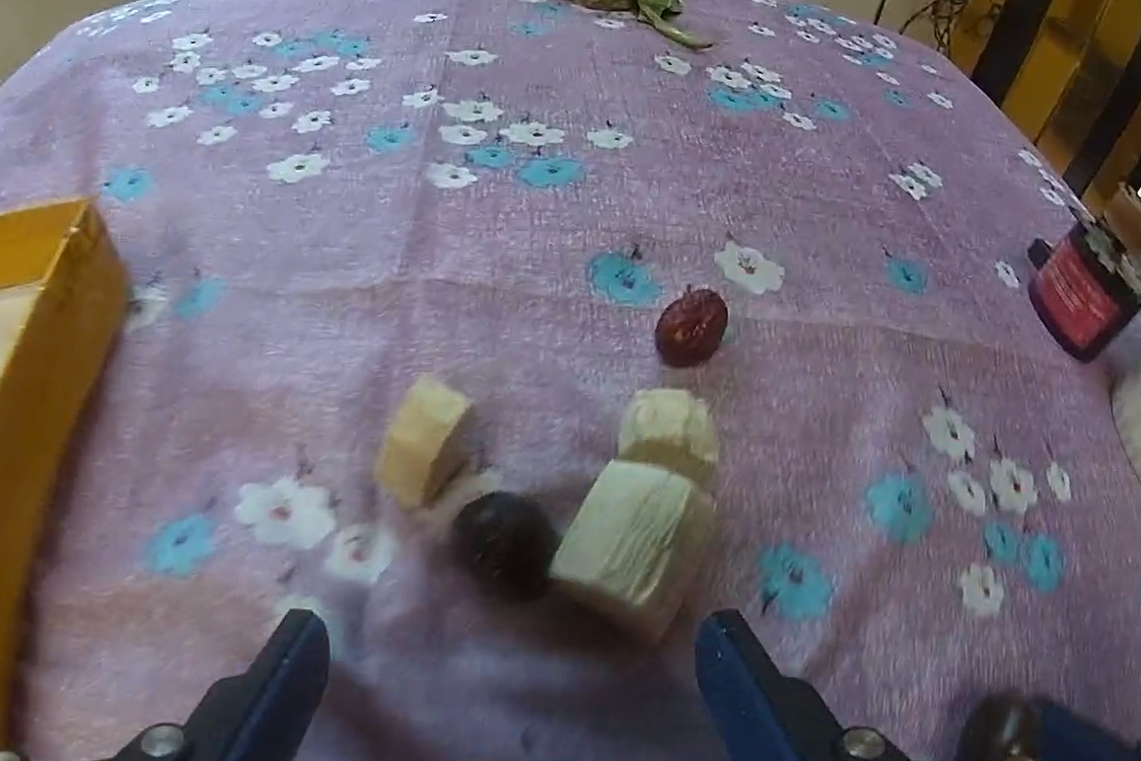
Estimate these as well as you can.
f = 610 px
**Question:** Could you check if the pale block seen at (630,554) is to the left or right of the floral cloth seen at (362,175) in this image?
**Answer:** right

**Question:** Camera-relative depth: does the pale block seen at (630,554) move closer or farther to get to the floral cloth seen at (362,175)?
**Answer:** farther

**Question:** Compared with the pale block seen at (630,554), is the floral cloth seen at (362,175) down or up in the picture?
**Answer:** up

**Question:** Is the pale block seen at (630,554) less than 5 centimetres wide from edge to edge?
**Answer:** yes

